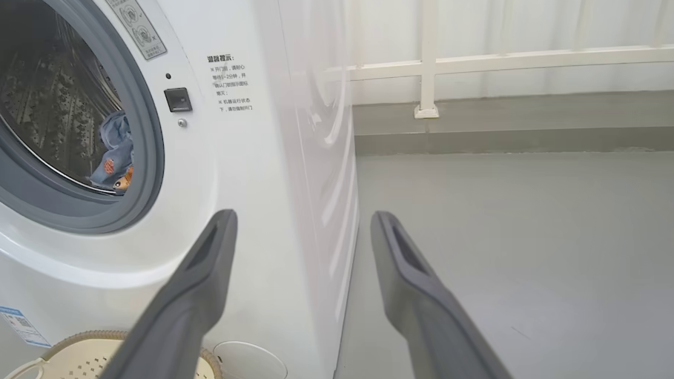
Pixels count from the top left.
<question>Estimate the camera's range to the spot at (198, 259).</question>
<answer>The spot at (198, 259) sits about 8.5 cm away.</answer>
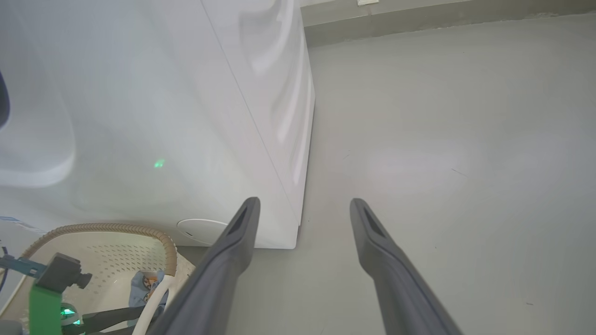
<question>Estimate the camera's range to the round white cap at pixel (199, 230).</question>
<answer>The round white cap at pixel (199, 230) sits about 33.2 cm away.</answer>
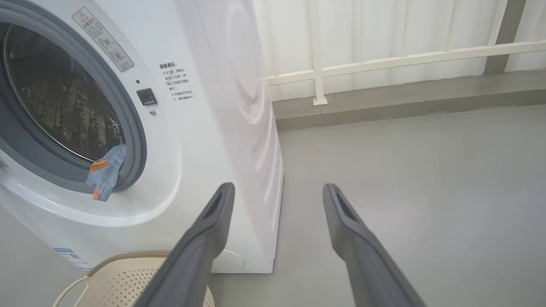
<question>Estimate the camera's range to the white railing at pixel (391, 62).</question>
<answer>The white railing at pixel (391, 62) sits about 114.3 cm away.</answer>
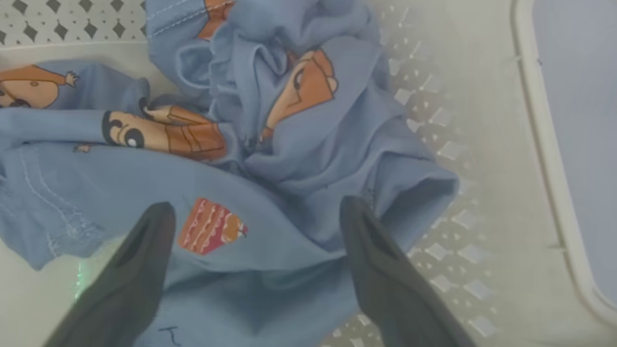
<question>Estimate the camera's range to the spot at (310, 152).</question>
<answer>The spot at (310, 152) sits about 12.0 cm away.</answer>
